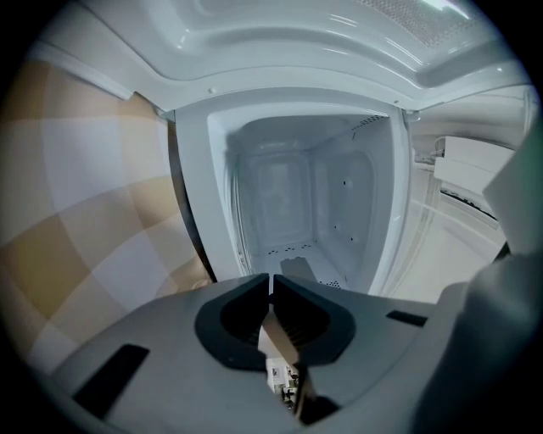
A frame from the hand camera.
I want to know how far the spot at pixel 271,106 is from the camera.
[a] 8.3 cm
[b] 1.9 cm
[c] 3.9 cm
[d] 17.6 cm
[a] 8.3 cm
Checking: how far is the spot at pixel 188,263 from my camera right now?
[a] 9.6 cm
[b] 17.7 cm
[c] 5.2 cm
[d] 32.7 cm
[a] 9.6 cm
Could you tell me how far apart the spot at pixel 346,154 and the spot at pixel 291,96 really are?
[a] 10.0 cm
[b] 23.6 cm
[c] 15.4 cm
[c] 15.4 cm
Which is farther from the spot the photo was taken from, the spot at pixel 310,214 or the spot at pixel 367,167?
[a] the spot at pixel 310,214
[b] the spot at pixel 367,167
[a] the spot at pixel 310,214
